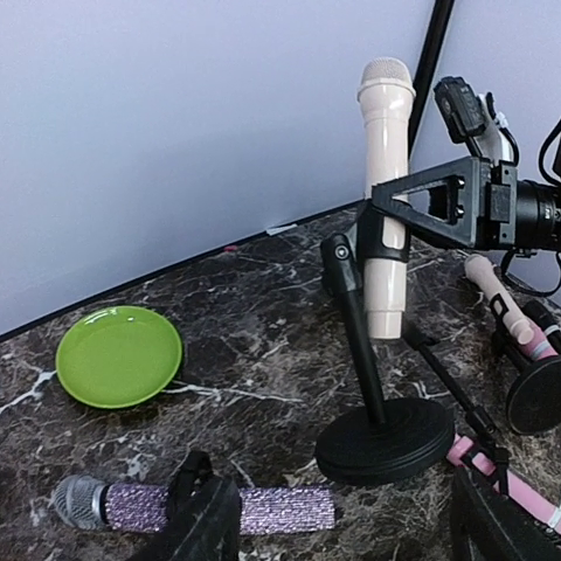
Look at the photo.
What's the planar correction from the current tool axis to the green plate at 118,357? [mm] left 253 mm, down 156 mm
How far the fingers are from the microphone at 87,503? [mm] 276 mm
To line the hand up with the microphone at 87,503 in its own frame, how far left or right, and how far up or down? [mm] left 200 mm, down 170 mm
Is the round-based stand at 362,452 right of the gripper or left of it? right
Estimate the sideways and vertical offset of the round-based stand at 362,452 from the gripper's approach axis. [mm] right 15 mm, down 126 mm
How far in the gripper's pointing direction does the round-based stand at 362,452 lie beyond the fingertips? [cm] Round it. 13 cm
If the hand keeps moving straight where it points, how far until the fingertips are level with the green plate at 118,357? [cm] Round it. 27 cm
